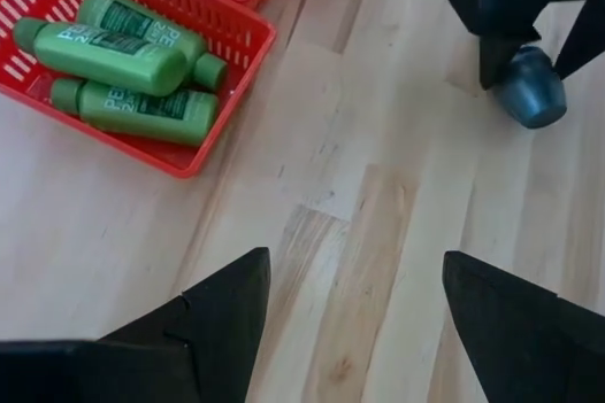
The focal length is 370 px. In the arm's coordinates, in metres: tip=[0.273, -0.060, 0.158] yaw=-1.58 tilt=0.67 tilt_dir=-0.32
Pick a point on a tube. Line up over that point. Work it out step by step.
Tube: at (534, 87)
Spot straight below the gripper: (285, 290)
Gap right in the picture ≈ 0.180 m
Gap up in the picture ≈ 0.151 m
Picture right, in the arm's axes = (cos(yaw), sin(yaw)) = (cos(-1.58), sin(-1.58)) = (-0.009, -1.000)
Picture up, in the arm's axes = (-sin(yaw), cos(yaw)) = (1.000, -0.009)
Move = gap right × picture right + gap up × picture up = 0.180 × (-0.009, -1.000) + 0.151 × (1.000, -0.009) = (0.149, -0.181) m
Target = tip + move = (0.273, -0.060) + (0.149, -0.181) = (0.422, -0.241) m
Distance to move = √(0.149² + (-0.181)²) = 0.234 m
Already lined up (within 0.02 m)? 0.234 ≥ 0.02, so no
